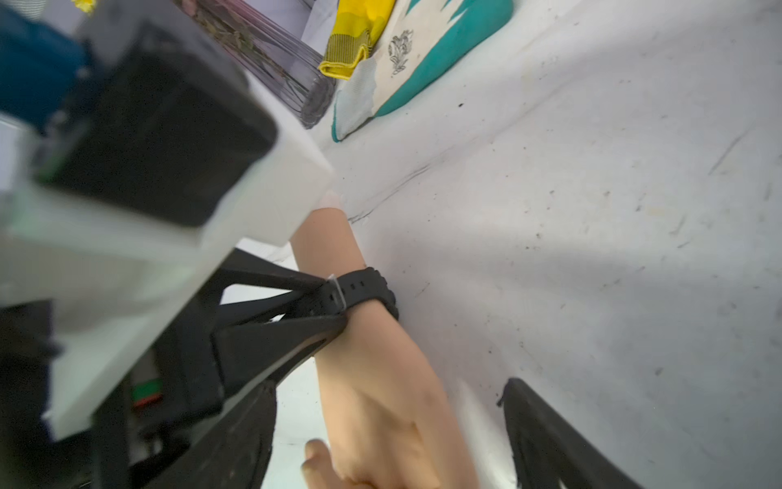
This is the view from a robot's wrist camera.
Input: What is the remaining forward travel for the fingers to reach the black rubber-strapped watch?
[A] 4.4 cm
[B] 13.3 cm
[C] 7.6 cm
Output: [C]
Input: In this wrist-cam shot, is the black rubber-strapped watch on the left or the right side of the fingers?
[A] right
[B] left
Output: [B]
